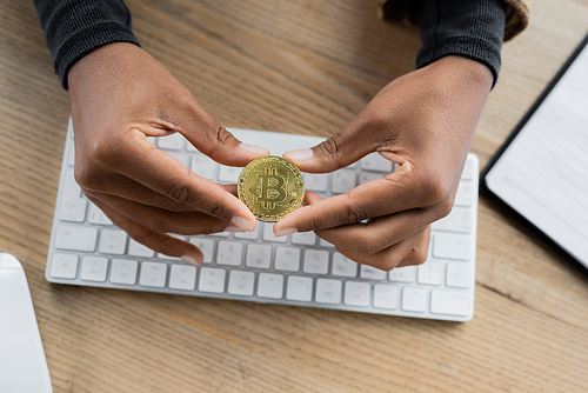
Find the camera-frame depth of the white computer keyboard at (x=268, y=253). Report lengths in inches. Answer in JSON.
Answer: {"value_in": 13.6}
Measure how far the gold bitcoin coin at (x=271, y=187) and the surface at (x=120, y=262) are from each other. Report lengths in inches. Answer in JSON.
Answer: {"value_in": 4.7}
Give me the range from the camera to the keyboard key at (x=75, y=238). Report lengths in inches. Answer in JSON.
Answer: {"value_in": 13.4}
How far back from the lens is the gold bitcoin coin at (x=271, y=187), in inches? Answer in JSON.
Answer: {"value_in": 11.9}
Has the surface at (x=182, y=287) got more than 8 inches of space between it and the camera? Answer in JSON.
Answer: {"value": true}
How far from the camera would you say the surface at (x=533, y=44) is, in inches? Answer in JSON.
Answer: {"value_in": 15.1}
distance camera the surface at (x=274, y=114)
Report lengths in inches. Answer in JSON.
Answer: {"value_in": 14.6}
